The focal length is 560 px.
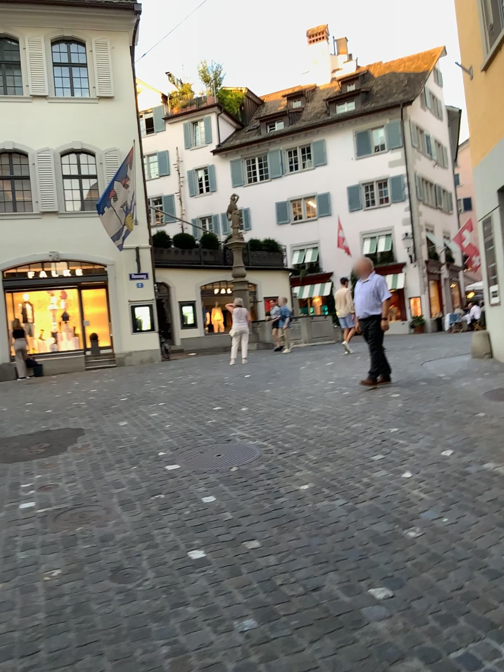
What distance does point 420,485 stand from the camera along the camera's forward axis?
12.1 feet

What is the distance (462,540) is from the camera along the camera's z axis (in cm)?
292

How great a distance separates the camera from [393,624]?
2.27 meters

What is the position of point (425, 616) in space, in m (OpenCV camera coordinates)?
(0.72, 1.19, 2.31)

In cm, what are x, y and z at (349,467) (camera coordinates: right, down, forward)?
(73, 102, 414)

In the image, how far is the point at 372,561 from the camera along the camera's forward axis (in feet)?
9.07

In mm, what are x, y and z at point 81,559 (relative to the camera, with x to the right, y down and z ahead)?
(-888, 1208, 2936)

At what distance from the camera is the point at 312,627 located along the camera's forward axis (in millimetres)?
2285

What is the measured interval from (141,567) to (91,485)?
56.7 inches

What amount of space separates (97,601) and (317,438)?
2.76 m

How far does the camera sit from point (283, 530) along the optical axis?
3.16m

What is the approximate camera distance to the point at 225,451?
4.79m

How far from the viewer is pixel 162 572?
2758 mm

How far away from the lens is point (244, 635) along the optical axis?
7.40 ft
